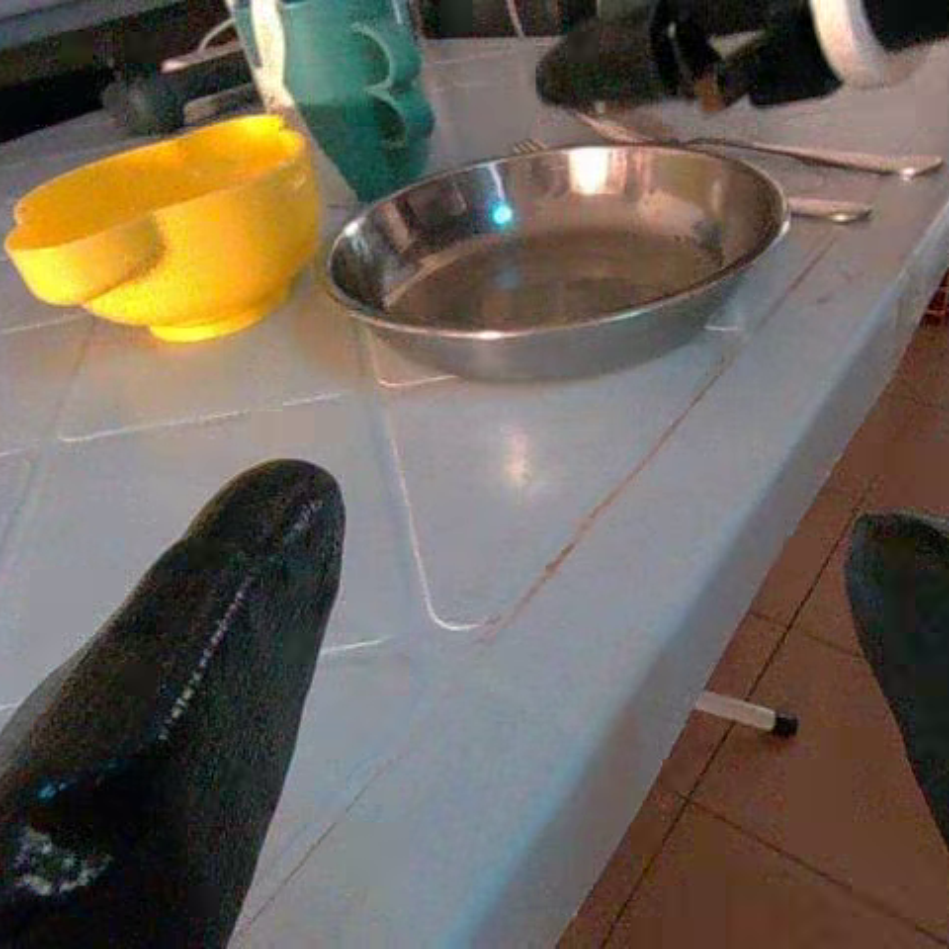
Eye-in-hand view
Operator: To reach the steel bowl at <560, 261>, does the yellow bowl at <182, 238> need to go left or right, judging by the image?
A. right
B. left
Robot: A
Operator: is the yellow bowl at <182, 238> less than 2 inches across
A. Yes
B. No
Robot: B
